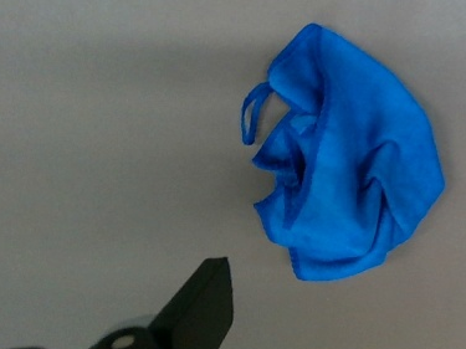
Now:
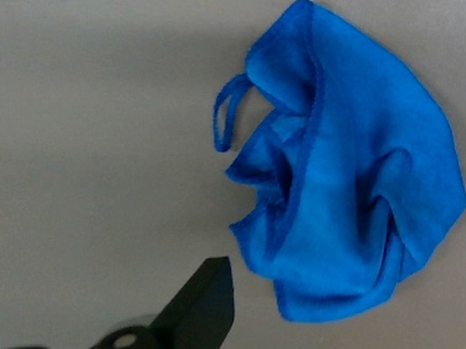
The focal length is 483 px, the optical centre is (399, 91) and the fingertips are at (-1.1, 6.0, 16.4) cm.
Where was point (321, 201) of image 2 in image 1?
[328, 180]
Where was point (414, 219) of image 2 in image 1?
[401, 197]
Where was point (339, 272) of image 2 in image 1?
[343, 236]
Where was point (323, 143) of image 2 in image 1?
[330, 135]
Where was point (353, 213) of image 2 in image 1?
[353, 191]
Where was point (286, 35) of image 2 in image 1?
[300, 52]
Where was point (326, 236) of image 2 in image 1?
[332, 207]
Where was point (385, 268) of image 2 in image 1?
[379, 236]
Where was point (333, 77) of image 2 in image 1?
[337, 85]
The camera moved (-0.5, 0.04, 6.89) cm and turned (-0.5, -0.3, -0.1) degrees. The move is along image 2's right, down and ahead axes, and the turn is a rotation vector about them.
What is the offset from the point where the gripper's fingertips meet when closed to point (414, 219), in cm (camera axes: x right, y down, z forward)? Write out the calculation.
Same point in image 1: (401, 197)
Lens distortion: small
Corrected for the turn = (401, 197) rotated by (0.5, 0.3, 0.1) degrees = (403, 193)
Parallax in y = 193 - 219 = -26 px
Pixels from centre = 193 - 91 = 102 px
Depth = (focal length * move down - pixels from centre * move ahead) / parallax = (483 * 0.04 - 102 * 6.89) / (-26) = (19.32 - 702.78) / (-26) = -683.46 / (-26) = 26.3 cm
Right of the camera = (x - centre x) * depth / focal length = (414 - 399) * 26.3 / 483 = 0.8 cm
Down from the camera = (y - centre y) * depth / focal length = (219 - 91) * 26.3 / 483 = 7.0 cm
From the fingertips = (right, down, depth) - fingertips = (0.8, 7.0, 26.3) - (-1.1, 6.0, 16.4) = (1.9, 1.0, 9.9) cm
Between the fingers? no
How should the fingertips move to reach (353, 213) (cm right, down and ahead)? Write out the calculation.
Same point in image 1: (353, 191)
Lens distortion: small
Corrected for the turn = (353, 191) rotated by (0.5, 0.3, 0.1) degrees = (355, 186)
Parallax in y = 186 - 213 = -27 px
Pixels from centre = 186 - 91 = 95 px
Depth = (focal length * move down - pixels from centre * move ahead) / parallax = (483 * 0.04 - 95 * 6.89) / (-27) = (19.32 - 654.55) / (-27) = -635.23 / (-27) = 23.5 cm
Right of the camera = (x - centre x) * depth / focal length = (353 - 399) * 23.5 / 483 = -2.2 cm
Down from the camera = (y - centre y) * depth / focal length = (213 - 91) * 23.5 / 483 = 5.9 cm
From the fingertips = (right, down, depth) - fingertips = (-2.2, 5.9, 23.5) - (-1.1, 6.0, 16.4) = (-1.1, -0.1, 7.1) cm
Between the fingers? no
